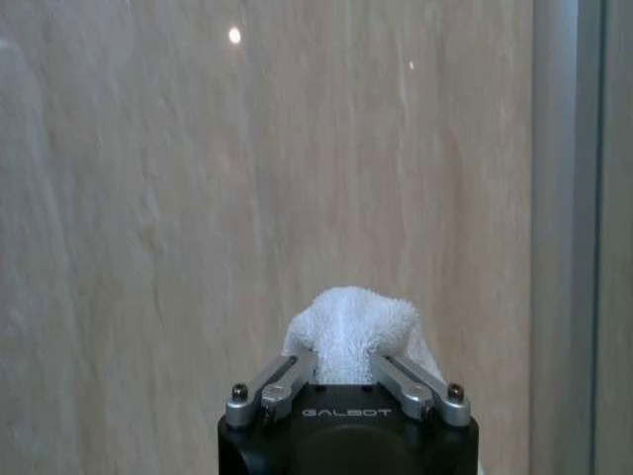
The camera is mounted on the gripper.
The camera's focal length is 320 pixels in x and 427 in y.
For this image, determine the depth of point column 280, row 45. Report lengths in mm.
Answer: 262 mm from the camera.
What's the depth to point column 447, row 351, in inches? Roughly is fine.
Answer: 12 in from the camera.
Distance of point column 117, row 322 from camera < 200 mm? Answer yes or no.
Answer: No
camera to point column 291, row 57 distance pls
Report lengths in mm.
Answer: I'd say 264 mm.
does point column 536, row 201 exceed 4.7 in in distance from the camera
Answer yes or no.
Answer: Yes
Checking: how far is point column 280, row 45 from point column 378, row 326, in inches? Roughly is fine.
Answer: 8 in or so.
